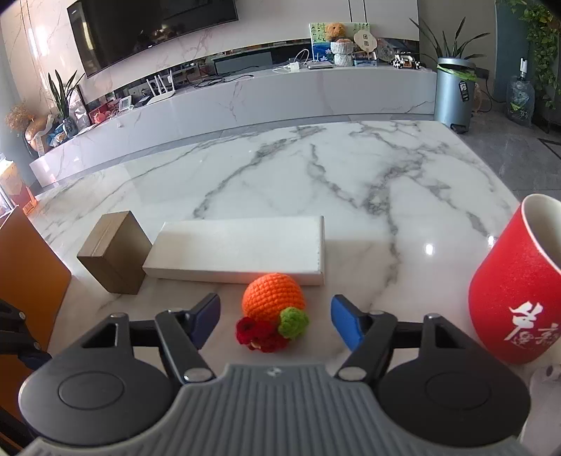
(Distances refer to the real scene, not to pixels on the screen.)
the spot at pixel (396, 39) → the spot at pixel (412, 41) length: 0.13 m
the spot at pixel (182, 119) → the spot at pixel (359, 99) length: 1.12 m
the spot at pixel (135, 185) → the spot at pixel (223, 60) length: 1.57 m
